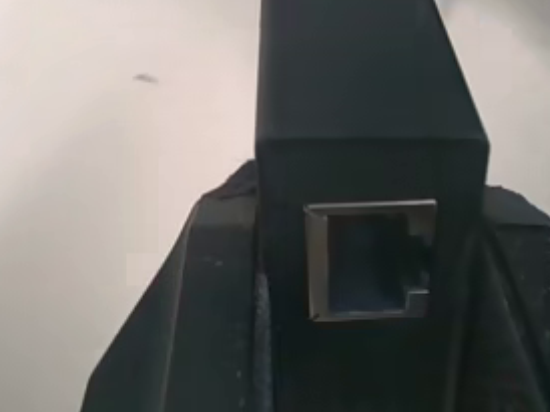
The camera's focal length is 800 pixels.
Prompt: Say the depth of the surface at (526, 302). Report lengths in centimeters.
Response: Roughly 6.8 cm.

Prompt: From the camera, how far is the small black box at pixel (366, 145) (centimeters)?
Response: I'd say 7.0 cm.

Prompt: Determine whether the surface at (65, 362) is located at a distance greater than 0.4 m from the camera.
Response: No

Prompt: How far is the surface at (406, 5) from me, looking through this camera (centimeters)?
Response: Close to 9.2 cm.

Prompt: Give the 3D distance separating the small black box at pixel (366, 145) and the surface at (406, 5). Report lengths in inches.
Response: They're about 1.2 in apart.

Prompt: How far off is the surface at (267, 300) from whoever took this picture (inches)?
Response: That's 2.9 in.

